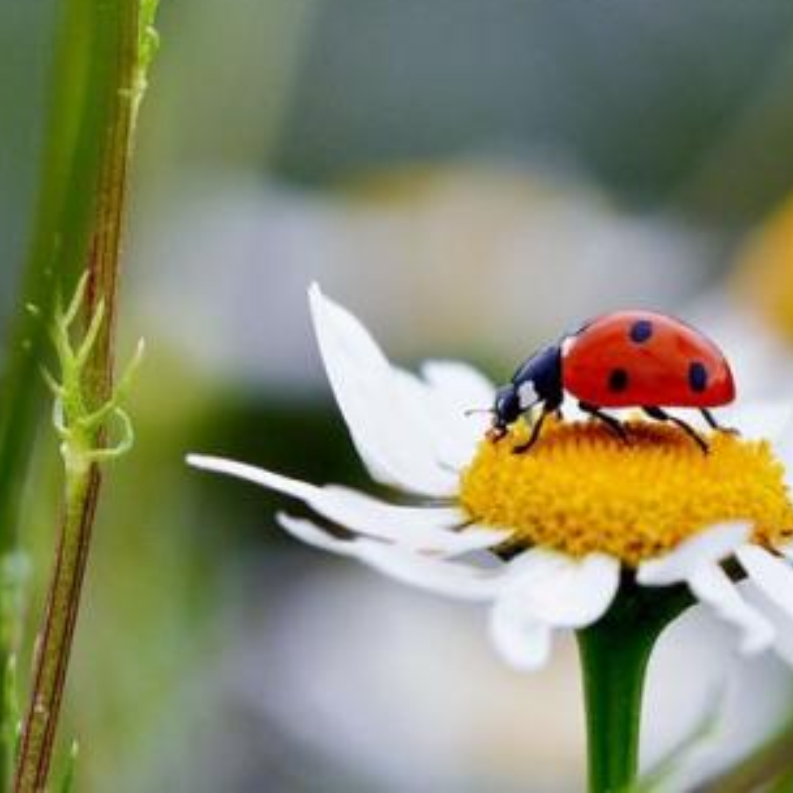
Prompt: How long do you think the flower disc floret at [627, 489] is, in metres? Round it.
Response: ~0.01 m

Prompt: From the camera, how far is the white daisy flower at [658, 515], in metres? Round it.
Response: ~0.12 m

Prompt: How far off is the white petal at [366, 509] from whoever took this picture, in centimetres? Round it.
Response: ~12 cm

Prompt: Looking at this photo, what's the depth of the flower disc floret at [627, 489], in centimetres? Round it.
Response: ~12 cm

